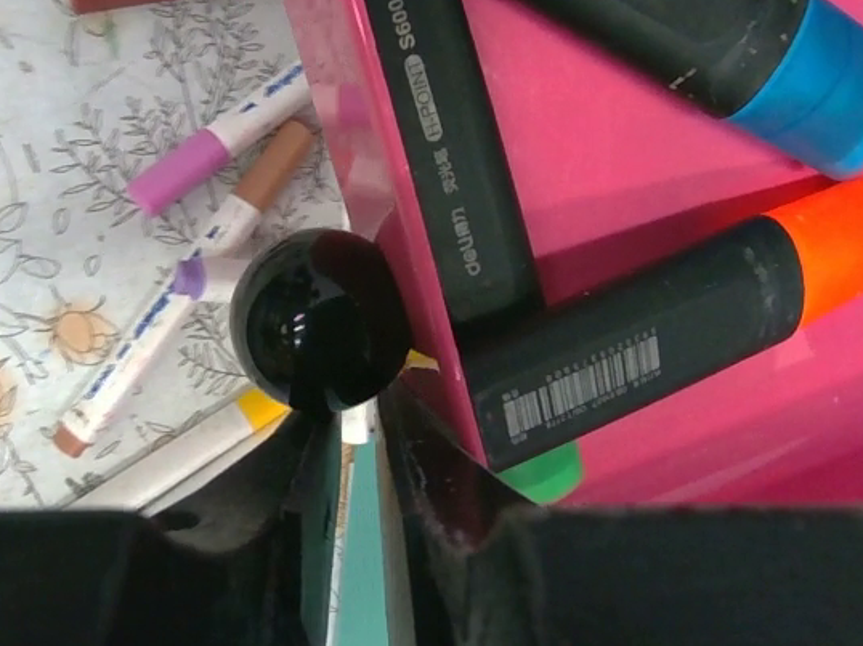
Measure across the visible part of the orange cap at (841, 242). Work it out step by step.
Physical span ≈ 2.1 cm
Edge pixels: (821, 190), (861, 292)
Span in the image = sqrt((861 - 821)^2 + (292 - 190)^2) = 110 px
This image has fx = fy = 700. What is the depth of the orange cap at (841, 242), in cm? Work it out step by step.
Depth = focal length * physical span / span in the image = 700 * 2.1 / 110 = 13.4 cm
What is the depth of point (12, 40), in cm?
18.5
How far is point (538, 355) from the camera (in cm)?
11.6
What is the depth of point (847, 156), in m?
0.129
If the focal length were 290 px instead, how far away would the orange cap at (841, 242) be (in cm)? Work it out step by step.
Depth = focal length * physical span / span in the image = 290 * 2.1 / 110 = 5.5 cm
